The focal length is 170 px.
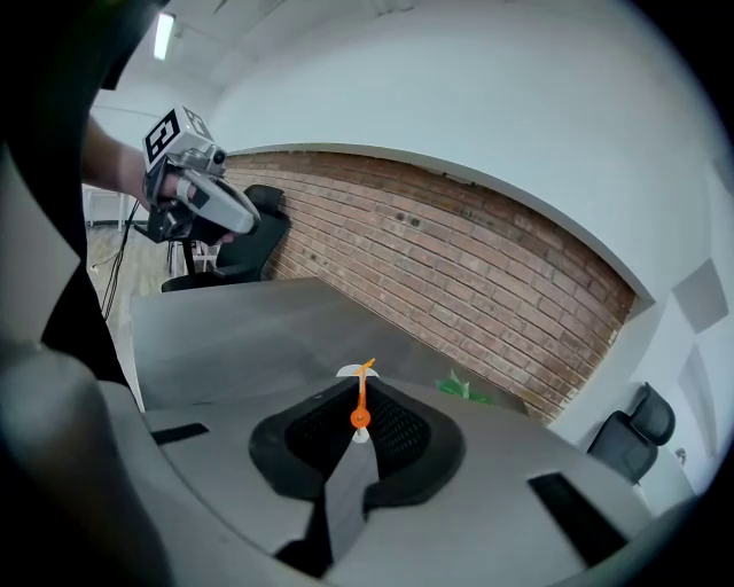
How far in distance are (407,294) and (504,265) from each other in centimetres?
40.6

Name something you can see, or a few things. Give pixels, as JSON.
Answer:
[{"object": "stick", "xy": [361, 393]}]

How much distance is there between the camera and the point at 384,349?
0.577 metres

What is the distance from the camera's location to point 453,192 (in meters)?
0.601

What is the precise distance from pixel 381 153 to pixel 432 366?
881 mm

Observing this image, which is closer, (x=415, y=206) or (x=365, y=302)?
(x=415, y=206)

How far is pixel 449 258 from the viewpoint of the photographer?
2.126 ft

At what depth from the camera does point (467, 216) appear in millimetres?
593

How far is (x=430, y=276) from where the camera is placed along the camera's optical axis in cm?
68.9

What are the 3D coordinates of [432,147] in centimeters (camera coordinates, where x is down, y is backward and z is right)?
(-51.3, -49.0, 23.1)

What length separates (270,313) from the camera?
1.645 feet

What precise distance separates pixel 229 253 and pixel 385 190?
1.093 meters

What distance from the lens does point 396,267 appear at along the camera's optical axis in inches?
29.49

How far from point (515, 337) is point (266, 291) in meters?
0.987

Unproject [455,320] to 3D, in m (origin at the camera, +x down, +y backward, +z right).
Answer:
(0.118, -0.662, 0.361)

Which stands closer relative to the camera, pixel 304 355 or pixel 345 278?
pixel 304 355

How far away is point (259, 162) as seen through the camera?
3.719ft
